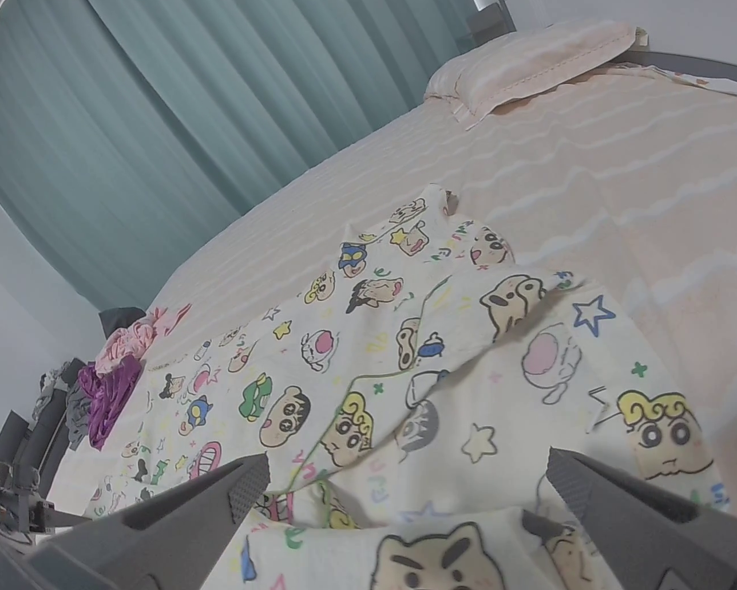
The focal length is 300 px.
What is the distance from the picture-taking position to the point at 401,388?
178 mm

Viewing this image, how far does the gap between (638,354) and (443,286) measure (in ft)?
0.436

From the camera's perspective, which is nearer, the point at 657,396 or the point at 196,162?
the point at 657,396

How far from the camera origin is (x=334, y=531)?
10.4cm

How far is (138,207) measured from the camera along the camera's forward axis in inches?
61.39

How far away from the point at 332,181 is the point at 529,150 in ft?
1.768

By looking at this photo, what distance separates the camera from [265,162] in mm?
1459

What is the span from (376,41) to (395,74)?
0.180 metres

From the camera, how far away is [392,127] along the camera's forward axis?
943mm

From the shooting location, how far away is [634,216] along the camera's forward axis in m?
0.172

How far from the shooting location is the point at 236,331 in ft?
1.258

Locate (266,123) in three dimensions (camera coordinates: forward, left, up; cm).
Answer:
(133.9, 51.9, 84.7)

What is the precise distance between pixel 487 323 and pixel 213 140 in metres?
1.707

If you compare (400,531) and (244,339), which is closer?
(400,531)

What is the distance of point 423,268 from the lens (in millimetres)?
254

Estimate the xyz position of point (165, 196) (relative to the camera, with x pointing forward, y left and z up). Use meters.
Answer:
(1.539, 1.204, 0.580)

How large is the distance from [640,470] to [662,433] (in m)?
0.019

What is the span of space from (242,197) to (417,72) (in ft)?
3.653

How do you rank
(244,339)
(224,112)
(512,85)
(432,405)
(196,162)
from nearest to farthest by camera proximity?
(432,405)
(244,339)
(512,85)
(224,112)
(196,162)

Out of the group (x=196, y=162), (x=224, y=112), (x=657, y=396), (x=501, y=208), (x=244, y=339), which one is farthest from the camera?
(x=196, y=162)

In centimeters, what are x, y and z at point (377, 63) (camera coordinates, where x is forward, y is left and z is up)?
(118.4, -2.0, 107.7)

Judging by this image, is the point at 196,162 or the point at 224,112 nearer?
the point at 224,112

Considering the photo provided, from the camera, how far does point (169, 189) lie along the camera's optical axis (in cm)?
151.5
